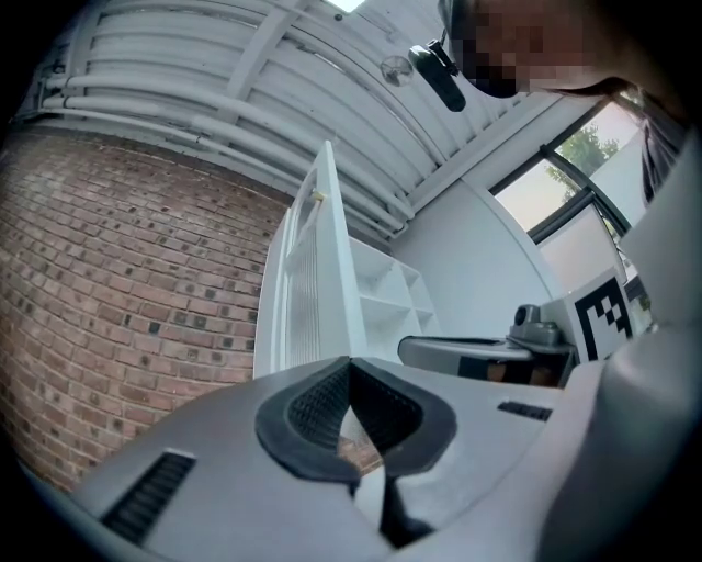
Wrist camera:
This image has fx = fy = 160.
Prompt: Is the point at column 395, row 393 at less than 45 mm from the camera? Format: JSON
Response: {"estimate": false}

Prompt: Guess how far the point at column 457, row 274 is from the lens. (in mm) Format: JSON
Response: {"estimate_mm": 1277}

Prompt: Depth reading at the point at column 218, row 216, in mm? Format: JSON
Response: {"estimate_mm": 706}

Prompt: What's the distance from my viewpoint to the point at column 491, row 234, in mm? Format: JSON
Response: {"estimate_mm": 1099}

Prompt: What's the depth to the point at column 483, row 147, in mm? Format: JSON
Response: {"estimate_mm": 1081}

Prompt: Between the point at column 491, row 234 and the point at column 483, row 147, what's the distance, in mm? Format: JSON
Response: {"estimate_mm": 911}

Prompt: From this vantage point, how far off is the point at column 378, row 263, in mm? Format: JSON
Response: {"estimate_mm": 1022}

